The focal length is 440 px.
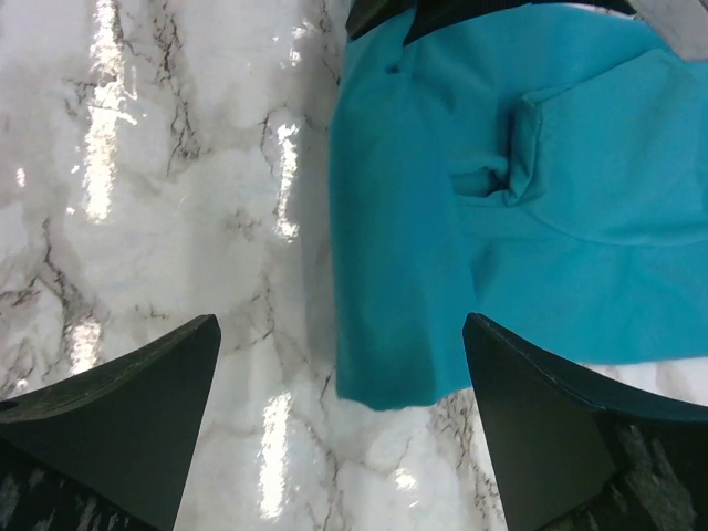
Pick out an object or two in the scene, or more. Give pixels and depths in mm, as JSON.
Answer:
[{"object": "t-shirt", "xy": [398, 321], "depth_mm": 179}]

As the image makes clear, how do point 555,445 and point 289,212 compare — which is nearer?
point 555,445

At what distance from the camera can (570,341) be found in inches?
10.05

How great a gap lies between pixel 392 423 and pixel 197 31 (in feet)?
0.71

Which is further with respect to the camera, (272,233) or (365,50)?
(272,233)

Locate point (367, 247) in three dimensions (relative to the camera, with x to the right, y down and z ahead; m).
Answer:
(0.004, -0.008, 0.176)

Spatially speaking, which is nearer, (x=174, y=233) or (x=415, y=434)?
(x=174, y=233)

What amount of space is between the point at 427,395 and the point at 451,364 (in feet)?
0.06

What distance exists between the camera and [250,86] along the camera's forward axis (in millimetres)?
209

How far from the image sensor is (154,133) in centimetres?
19.6

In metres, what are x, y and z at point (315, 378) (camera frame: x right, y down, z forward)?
(-0.021, 0.055, 0.217)

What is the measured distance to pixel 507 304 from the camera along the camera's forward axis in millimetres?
238

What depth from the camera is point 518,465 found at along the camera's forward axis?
101 mm

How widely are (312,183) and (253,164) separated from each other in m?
0.03

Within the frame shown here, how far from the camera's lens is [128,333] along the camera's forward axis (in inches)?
7.55

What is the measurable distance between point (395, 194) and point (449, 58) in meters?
0.10

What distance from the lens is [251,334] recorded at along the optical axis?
20.8 cm

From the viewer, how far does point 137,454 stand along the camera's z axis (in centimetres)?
9.5
